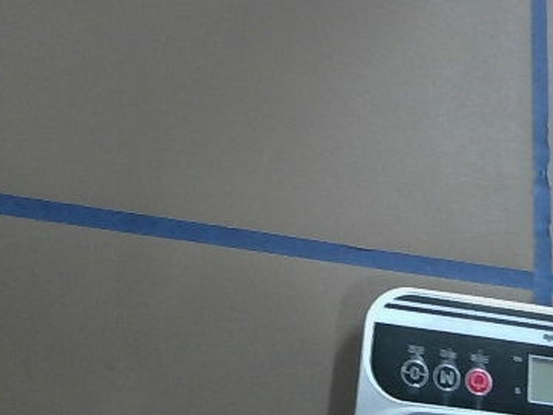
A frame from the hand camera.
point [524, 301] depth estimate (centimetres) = 34.0
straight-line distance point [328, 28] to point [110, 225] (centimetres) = 15.8
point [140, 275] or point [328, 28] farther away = point [328, 28]
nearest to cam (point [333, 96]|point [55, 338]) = point [55, 338]
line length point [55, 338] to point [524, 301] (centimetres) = 22.1
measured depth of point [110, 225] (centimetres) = 33.8
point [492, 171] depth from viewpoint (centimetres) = 36.5
